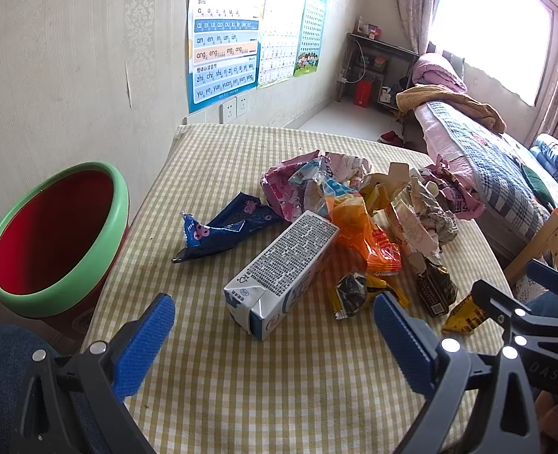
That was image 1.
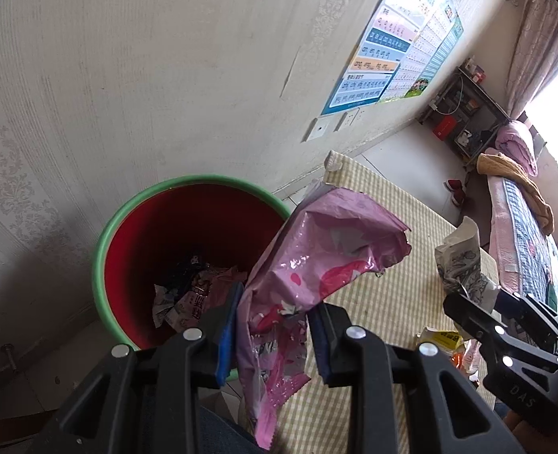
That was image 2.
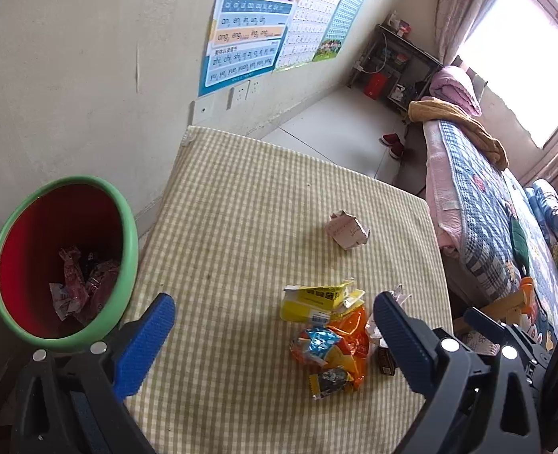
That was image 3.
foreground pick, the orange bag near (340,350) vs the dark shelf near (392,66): orange bag
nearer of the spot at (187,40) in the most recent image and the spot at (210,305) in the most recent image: spot at (210,305) in the most recent image
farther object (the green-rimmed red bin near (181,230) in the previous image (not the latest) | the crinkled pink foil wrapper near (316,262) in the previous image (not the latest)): green-rimmed red bin
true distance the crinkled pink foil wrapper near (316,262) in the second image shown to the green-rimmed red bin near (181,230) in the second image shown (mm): 305
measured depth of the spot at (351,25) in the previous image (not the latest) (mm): 354
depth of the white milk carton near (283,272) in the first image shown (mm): 180
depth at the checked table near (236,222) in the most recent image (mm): 345
